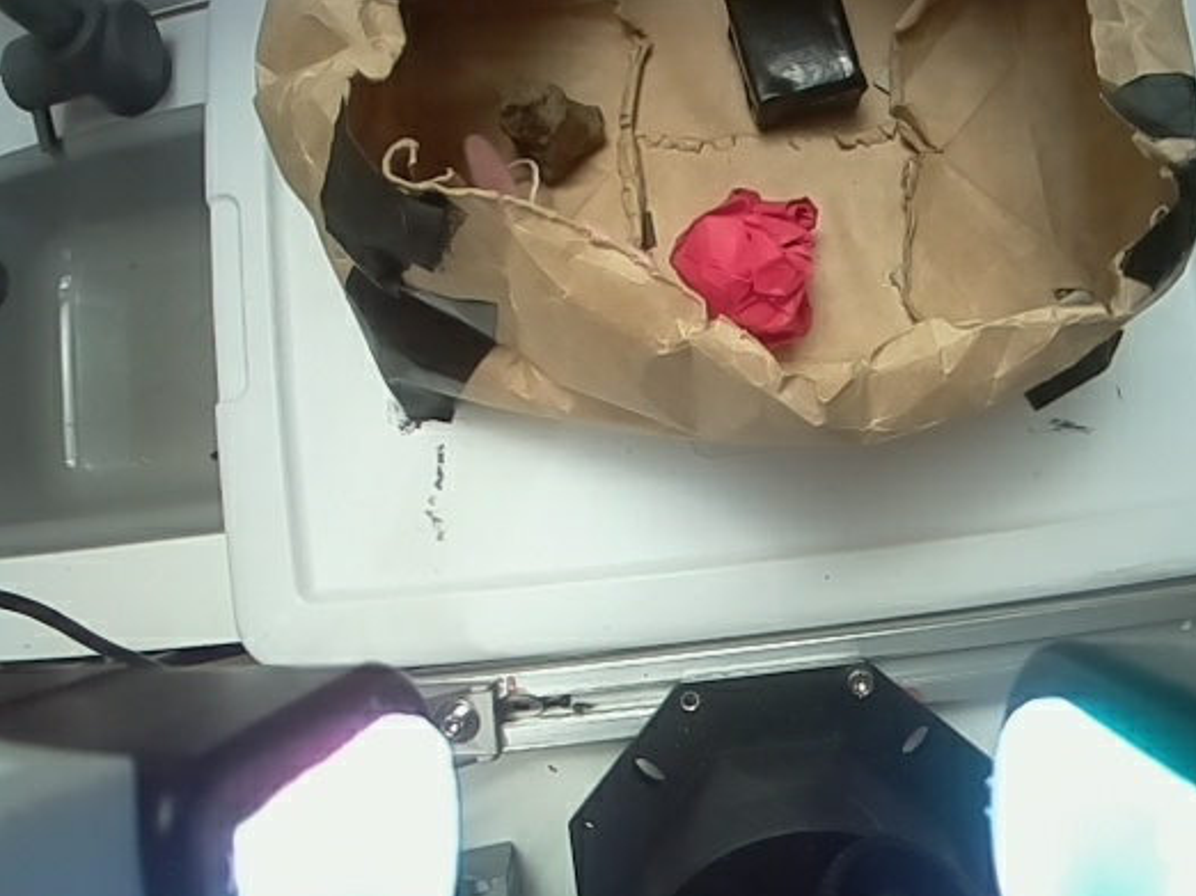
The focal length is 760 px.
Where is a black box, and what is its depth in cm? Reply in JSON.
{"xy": [796, 51], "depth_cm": 26.9}
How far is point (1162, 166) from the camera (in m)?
0.174
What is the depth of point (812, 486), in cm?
27.8
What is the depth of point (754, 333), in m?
0.256
